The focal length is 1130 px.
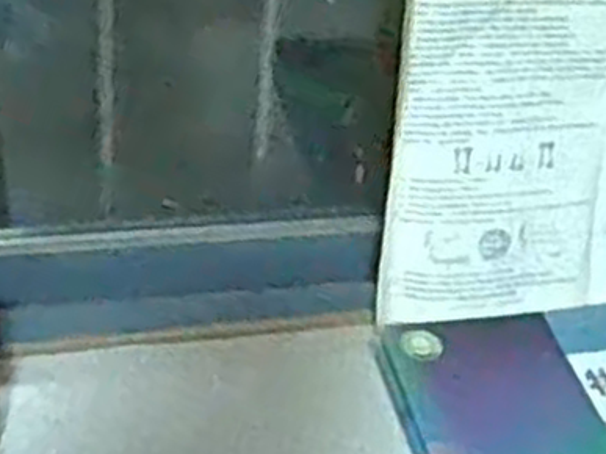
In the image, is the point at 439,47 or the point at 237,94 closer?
the point at 439,47

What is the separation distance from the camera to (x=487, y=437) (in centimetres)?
75.5

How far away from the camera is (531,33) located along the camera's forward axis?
2.584 ft

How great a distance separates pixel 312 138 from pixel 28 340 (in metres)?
0.259

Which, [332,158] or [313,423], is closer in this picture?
[313,423]

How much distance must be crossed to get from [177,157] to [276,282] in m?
0.122

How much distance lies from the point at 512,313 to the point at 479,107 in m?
0.167

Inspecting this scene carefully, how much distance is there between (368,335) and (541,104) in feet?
0.690

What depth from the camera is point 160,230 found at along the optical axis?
87.4 centimetres

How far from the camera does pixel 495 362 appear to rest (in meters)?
0.819

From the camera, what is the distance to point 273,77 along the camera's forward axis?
85.5 centimetres

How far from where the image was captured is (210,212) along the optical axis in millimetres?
883

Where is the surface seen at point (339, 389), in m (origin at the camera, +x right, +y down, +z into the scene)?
(0.025, 0.112, 0.789)

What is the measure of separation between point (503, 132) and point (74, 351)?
0.345 m

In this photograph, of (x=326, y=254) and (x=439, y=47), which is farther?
(x=326, y=254)

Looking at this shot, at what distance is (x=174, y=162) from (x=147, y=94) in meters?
0.058

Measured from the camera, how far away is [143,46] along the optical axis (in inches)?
32.30

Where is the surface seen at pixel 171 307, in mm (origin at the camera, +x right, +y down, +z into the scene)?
(-98, 60, 851)

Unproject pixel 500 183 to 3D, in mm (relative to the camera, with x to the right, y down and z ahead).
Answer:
(146, -32, 828)

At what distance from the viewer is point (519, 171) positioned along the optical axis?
82.8 cm

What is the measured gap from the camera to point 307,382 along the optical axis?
79.6cm
